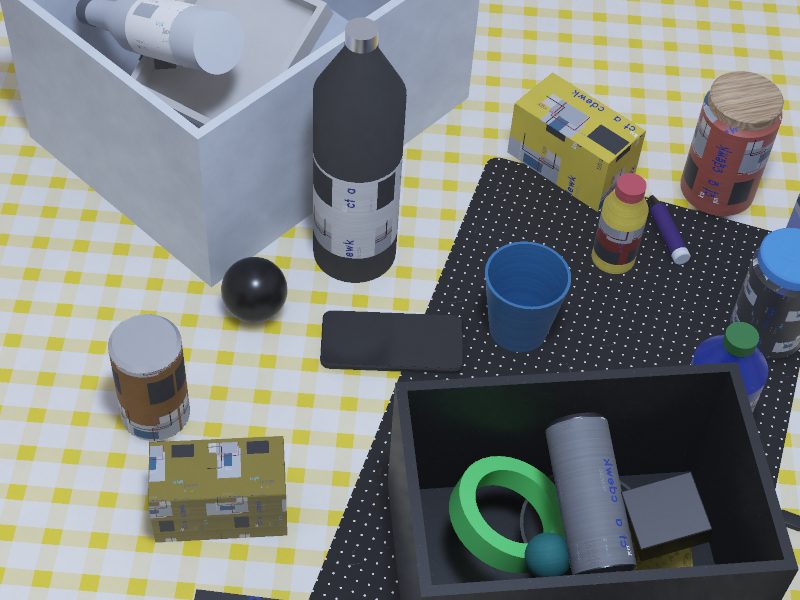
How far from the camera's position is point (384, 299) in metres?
1.517

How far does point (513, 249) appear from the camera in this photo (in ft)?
4.777

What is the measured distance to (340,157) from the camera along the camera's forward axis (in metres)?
1.382

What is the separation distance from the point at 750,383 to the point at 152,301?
0.602 meters

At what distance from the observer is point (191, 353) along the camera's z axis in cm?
146.4

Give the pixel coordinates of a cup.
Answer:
(528, 286)

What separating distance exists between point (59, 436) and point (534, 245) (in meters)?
0.497

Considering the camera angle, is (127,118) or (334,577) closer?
(334,577)

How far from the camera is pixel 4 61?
5.592 ft

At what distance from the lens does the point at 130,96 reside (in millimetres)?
1391

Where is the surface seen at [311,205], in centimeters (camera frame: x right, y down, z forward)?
(-9.5, -10.1, 157.3)

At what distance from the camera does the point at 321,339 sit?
1.472 meters

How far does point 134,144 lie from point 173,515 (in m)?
0.381

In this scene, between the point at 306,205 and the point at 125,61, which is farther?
the point at 125,61

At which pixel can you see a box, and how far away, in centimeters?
(574, 140), 155.7 centimeters

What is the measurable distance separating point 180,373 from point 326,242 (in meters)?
0.233

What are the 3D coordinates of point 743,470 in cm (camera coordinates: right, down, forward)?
(29.2, 14.5, 124.7)

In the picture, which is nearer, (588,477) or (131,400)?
(588,477)

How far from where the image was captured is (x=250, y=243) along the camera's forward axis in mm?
1523
